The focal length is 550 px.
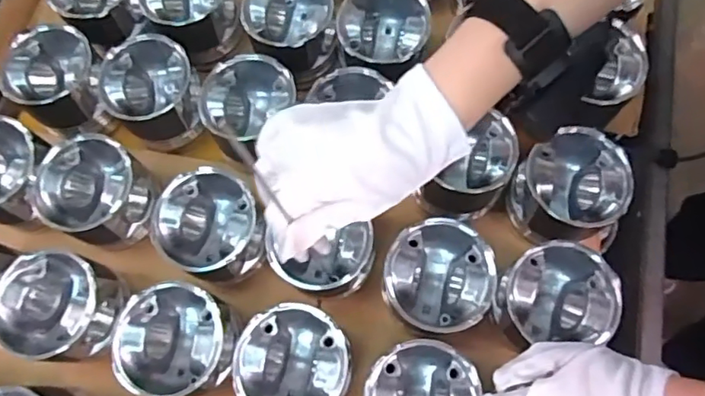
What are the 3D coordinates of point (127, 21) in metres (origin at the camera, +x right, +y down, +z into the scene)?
(-0.243, -0.191, 0.600)

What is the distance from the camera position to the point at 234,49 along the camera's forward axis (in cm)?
62.3

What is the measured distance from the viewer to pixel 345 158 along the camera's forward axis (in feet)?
1.094

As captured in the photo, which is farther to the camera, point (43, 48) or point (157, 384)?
point (43, 48)

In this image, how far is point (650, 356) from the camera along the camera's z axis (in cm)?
51.2

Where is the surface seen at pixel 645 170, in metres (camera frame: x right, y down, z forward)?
(0.300, -0.028, 0.568)

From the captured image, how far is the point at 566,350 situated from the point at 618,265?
0.567 feet

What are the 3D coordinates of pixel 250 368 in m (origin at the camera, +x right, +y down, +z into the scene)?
(-0.084, 0.141, 0.457)

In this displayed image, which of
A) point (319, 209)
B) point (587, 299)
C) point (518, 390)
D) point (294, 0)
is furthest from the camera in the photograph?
point (294, 0)

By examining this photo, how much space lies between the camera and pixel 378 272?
548 mm

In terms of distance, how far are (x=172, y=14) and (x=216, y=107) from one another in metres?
0.143

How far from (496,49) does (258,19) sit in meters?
0.313

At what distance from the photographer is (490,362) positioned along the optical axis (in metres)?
0.511

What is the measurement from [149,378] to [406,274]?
0.240m

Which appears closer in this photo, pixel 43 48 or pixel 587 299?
pixel 587 299

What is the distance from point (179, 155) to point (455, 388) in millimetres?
366

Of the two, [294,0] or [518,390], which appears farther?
[294,0]

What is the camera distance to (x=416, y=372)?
0.488 m

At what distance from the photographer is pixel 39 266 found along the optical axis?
0.490 m

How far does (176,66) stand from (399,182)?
315 mm

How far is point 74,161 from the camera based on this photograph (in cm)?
52.3

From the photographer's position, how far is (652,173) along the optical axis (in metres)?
0.566

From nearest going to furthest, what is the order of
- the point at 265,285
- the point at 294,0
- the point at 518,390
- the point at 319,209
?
the point at 319,209 < the point at 518,390 < the point at 265,285 < the point at 294,0
